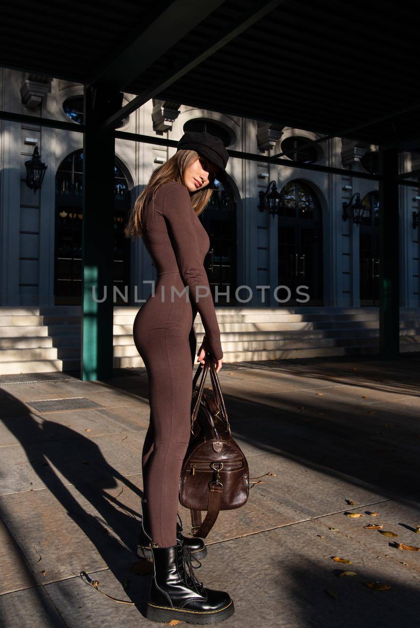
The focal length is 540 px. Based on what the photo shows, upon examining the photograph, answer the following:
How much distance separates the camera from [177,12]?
18.7 ft

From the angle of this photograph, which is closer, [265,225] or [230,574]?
[230,574]

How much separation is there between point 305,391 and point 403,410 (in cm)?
155

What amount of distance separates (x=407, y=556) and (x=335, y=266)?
1684 cm

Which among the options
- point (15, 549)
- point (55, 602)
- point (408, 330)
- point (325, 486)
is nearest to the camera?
point (55, 602)

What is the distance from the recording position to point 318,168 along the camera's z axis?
9425 millimetres

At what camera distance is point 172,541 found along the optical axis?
89.0 inches

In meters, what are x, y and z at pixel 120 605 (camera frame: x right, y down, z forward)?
(-0.37, 1.21, 2.28)

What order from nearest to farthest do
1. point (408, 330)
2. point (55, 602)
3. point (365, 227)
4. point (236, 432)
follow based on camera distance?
point (55, 602)
point (236, 432)
point (408, 330)
point (365, 227)

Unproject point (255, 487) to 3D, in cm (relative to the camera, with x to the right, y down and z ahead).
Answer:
(31, 119, 374)

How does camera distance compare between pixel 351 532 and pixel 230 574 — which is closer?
pixel 230 574

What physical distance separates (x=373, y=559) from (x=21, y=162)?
43.1 feet

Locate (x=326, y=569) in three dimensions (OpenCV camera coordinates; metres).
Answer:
(0.55, 1.21, 2.62)

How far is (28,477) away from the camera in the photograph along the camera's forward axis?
3.87 metres

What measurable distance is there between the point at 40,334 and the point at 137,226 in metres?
7.93

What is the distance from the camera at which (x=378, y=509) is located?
3.41 meters

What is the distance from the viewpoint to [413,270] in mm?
21174

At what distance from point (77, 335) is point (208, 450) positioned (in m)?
7.98

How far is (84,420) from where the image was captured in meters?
5.59

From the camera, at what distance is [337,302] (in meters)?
19.0

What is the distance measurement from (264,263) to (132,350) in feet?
28.0

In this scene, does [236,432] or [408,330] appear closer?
[236,432]

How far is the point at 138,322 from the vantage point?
2310 millimetres
